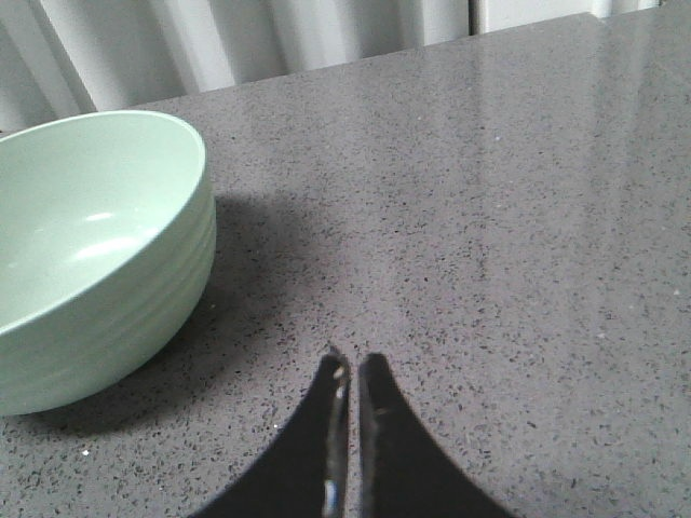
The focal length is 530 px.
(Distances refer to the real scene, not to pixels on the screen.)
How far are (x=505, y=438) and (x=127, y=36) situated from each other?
0.558 metres

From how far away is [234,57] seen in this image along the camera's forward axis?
0.590 m

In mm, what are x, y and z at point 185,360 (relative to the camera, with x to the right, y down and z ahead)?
(-92, 63, 296)

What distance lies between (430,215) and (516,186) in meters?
0.063

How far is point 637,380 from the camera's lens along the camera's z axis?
23.7 centimetres

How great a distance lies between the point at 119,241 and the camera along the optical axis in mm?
362

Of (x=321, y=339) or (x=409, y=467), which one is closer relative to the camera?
(x=409, y=467)

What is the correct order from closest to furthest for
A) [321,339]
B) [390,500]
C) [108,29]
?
[390,500]
[321,339]
[108,29]

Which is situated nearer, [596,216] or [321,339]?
[321,339]

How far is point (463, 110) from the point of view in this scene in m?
0.454

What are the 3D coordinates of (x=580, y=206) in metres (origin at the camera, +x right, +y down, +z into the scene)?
(0.144, -0.026, 0.332)

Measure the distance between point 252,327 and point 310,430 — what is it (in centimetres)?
22.9

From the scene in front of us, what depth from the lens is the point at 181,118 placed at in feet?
1.812

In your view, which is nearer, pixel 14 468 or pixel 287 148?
pixel 14 468

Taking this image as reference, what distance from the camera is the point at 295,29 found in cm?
58.2

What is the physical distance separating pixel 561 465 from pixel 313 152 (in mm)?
310

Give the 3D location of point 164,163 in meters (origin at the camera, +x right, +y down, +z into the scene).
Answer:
(-0.116, -0.053, 0.333)

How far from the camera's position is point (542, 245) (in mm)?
312

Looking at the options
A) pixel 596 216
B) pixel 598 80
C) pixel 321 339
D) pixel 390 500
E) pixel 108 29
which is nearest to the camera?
pixel 390 500

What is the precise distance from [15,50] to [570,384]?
2.097 feet

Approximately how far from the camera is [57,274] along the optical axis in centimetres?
35.0

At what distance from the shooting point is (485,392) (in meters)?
0.247
